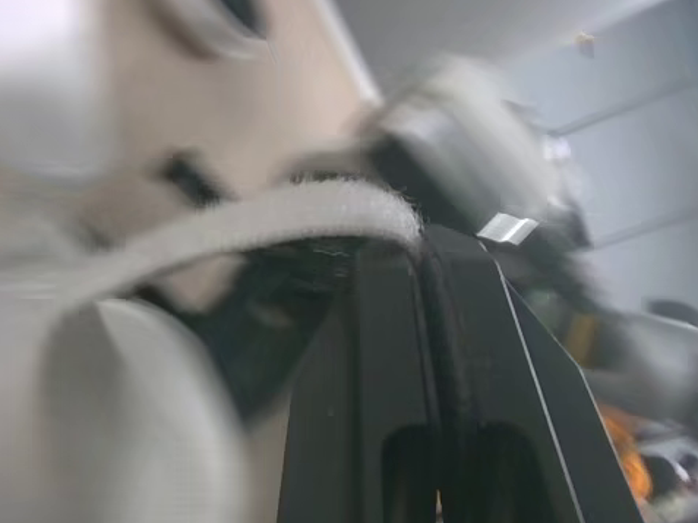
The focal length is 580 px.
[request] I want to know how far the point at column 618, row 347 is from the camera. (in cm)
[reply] 34.6 centimeters
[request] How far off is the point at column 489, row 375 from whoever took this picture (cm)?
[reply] 6.1 centimeters
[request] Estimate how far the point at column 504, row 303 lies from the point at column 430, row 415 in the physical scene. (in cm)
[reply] 1.8 centimeters
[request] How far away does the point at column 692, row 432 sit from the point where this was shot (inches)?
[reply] 13.4 inches
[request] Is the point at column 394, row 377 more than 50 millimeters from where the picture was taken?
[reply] Yes
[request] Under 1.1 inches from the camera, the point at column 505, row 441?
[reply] No
